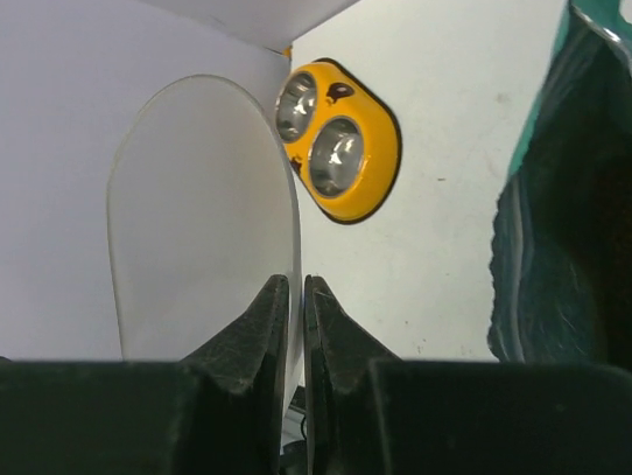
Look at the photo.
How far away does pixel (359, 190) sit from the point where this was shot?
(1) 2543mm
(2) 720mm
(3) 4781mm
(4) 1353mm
2
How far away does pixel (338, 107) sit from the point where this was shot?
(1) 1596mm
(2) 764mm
2
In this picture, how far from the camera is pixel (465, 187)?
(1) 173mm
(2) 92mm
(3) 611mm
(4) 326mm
3
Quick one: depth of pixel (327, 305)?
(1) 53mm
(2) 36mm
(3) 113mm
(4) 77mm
3
